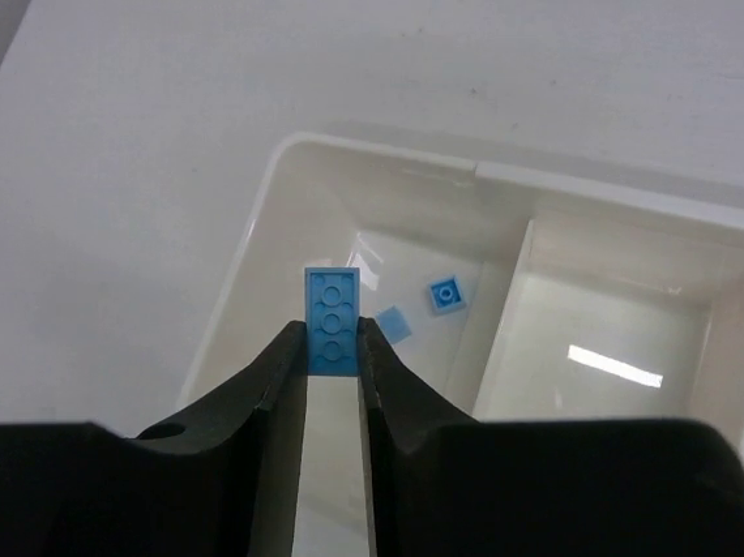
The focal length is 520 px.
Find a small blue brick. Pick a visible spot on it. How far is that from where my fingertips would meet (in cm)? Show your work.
Where the fingertips would meet: pixel (332, 331), depth: about 14.9 cm
Small blue brick: pixel (332, 287), depth: about 14.6 cm
Forward = object depth - fingertip depth = 14.6 - 14.9 = -0.3 cm
Right of the fingertips: about 0.0 cm
Down from the fingertips: about -1.3 cm
Distance = sqrt(forward^2 + right^2 + down^2) = sqrt((-0.3)^2 + 0.0^2 + (-1.3)^2) = 1.3 cm
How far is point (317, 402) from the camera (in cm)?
28.7
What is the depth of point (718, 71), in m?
0.266
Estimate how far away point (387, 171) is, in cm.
22.4
